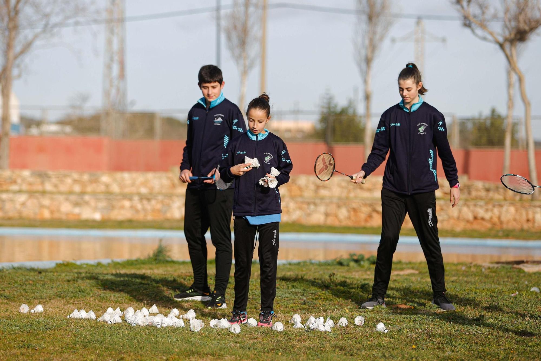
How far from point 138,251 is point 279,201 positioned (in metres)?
14.0

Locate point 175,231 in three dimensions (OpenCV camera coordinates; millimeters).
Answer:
(-2390, 1282, 30812)

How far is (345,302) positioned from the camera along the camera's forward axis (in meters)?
11.9

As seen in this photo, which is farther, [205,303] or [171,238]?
[171,238]

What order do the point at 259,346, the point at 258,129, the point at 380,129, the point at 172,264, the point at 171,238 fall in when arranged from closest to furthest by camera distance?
the point at 259,346
the point at 258,129
the point at 380,129
the point at 172,264
the point at 171,238

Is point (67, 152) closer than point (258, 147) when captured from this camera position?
No

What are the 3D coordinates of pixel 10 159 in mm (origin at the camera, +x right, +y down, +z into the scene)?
(-11146, -917, 52437)

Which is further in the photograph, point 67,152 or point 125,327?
point 67,152

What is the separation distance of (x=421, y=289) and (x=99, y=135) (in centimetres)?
4225

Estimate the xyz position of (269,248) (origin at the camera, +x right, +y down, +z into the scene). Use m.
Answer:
(-0.01, 0.55, 9.86)

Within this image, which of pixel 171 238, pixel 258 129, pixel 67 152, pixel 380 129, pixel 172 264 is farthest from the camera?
pixel 67 152

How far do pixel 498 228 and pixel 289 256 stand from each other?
1249 cm

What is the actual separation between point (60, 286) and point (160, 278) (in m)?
1.72

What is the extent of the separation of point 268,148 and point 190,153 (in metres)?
2.55

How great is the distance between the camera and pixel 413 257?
2345cm

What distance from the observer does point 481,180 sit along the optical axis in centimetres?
4750

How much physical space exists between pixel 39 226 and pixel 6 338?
75.9 feet

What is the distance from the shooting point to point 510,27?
123 feet

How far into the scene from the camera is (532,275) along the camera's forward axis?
15828mm

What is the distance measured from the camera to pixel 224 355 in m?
7.83

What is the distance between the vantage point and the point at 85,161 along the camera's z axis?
53687mm

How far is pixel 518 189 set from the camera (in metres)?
10.2

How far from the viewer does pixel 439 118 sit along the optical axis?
11.3m
